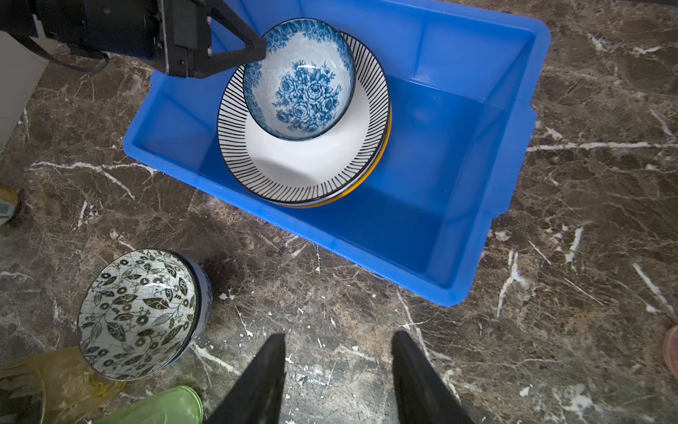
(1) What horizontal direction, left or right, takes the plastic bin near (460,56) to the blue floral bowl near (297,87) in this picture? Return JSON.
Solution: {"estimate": "left"}
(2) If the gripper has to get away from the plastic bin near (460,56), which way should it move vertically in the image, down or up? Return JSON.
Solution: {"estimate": "down"}
